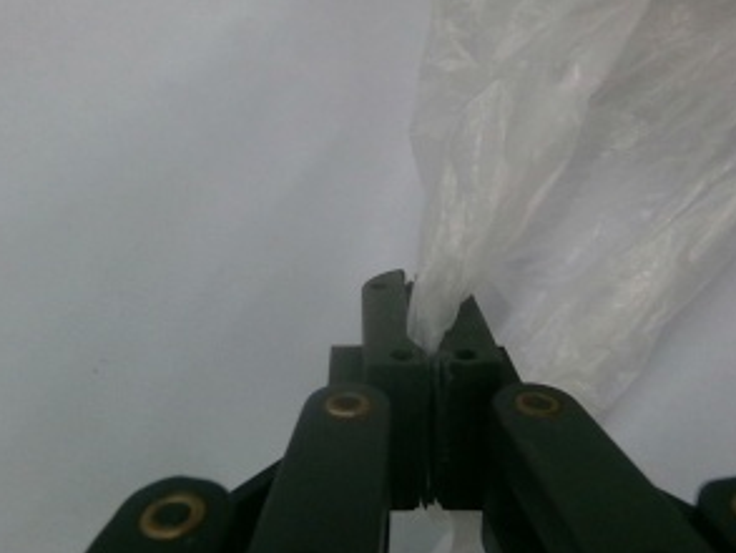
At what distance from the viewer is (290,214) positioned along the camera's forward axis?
0.15 metres

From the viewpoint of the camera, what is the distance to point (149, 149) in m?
0.16

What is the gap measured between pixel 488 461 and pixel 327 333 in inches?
2.70

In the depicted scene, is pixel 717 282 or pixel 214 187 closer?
pixel 717 282

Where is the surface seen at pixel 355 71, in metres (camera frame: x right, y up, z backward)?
(-0.004, 0.065, -0.173)

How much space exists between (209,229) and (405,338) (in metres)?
0.08

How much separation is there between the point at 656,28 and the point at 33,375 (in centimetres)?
20.1

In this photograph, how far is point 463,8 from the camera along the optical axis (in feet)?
0.58

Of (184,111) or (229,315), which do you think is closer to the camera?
(229,315)

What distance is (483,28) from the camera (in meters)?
0.17

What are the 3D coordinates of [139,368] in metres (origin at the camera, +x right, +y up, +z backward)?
(-0.057, -0.023, -0.135)

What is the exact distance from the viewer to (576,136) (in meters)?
0.15

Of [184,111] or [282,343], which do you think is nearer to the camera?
[282,343]

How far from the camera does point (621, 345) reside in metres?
0.12

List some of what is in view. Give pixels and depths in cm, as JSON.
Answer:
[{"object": "bag", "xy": [581, 169], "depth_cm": 14.4}, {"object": "pale table", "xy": [79, 232], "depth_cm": 15.0}]

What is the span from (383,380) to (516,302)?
5.8cm

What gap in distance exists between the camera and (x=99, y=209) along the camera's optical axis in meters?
0.15

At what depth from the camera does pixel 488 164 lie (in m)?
0.14
